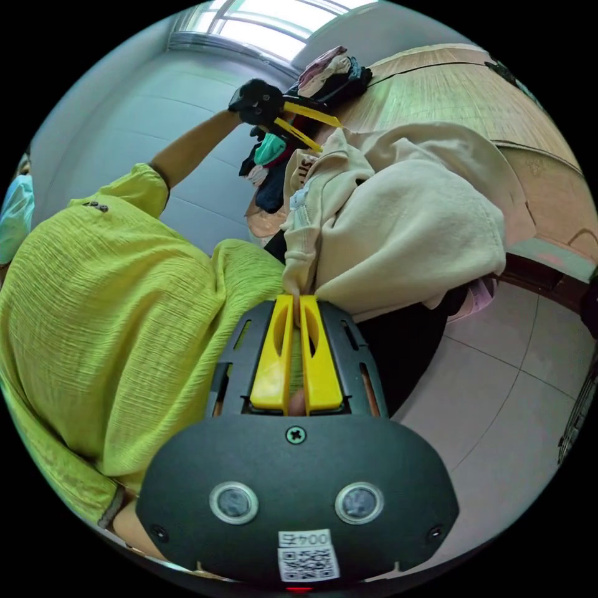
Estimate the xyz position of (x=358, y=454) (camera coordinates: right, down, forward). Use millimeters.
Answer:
(18, 45, 38)

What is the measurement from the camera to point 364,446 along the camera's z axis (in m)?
0.040

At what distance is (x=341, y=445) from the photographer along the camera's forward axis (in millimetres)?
41

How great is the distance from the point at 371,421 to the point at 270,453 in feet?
0.109

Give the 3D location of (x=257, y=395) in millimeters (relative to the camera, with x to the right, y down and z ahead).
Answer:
(-15, 36, 61)

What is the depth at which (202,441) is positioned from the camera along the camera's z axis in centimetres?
4.1

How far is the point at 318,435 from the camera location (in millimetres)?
44

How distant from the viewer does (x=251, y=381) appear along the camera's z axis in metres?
0.066

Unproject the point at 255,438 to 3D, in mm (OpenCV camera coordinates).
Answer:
(-12, 41, 43)

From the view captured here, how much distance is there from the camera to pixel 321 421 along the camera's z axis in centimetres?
4.8

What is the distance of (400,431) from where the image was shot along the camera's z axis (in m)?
0.042

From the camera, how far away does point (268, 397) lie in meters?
0.061

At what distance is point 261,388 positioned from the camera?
0.064 meters
